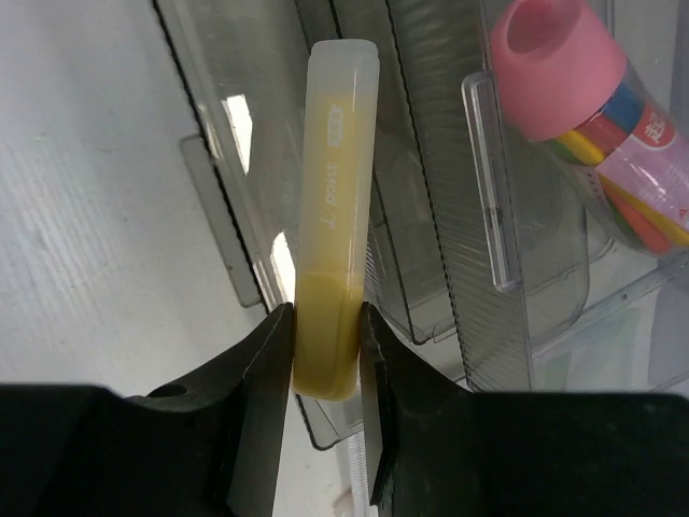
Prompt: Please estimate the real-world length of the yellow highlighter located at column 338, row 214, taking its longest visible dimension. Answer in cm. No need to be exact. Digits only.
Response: 11

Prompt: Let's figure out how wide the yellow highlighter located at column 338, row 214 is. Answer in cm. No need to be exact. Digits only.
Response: 2

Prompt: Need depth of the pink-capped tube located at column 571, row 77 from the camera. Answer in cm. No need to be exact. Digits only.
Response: 13

